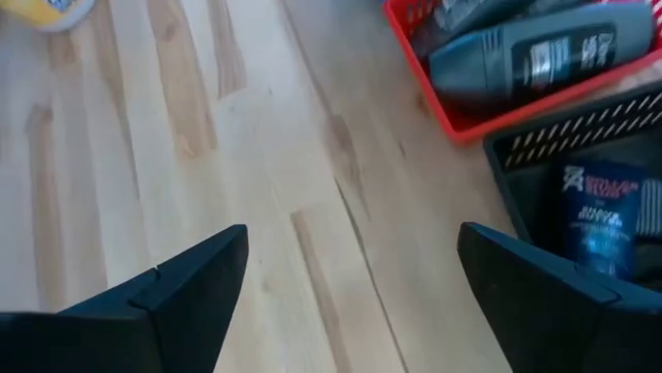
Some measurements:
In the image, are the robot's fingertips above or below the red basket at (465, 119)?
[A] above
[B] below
B
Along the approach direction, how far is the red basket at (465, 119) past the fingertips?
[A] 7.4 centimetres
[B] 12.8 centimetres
B
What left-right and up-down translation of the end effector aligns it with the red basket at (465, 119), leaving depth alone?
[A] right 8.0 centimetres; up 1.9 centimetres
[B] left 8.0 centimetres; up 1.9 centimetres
A
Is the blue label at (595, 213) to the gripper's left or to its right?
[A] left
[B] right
B
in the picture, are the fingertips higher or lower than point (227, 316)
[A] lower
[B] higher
B
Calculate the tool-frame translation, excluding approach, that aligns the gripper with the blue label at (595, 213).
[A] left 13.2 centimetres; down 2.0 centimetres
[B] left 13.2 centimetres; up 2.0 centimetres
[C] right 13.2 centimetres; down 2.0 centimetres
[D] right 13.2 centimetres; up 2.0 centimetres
C
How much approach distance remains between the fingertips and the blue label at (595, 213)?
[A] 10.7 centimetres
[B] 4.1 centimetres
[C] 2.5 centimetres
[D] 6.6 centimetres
D
